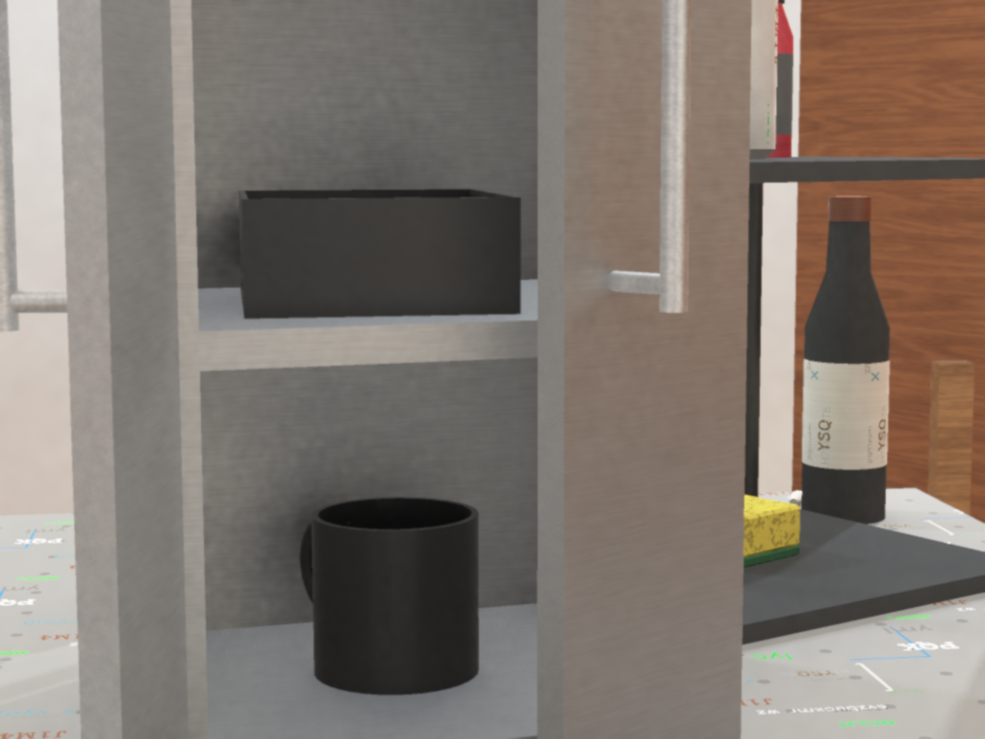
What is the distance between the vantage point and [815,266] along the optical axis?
521.1 centimetres

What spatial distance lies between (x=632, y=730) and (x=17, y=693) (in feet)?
1.085

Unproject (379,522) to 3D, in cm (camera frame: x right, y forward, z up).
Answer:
(-5.7, 90.2, -7.6)

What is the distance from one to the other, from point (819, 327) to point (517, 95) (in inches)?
15.57

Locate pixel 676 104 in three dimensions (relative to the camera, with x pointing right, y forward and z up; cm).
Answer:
(6.9, 67.2, 9.9)

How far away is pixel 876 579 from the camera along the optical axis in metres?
1.073

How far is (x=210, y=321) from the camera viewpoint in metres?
0.752

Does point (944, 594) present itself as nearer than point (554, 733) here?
No

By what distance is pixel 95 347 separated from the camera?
59.5cm

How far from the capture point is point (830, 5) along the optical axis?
5086 mm

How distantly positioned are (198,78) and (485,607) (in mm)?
324

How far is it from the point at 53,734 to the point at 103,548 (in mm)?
261

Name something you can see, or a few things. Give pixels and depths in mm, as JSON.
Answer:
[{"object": "mug", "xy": [393, 594], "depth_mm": 830}]

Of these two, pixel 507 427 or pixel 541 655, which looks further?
pixel 507 427

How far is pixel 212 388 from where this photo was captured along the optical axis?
933 millimetres

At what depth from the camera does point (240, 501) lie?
944 mm

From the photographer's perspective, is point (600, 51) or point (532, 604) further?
point (532, 604)

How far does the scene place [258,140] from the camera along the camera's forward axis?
92.4cm
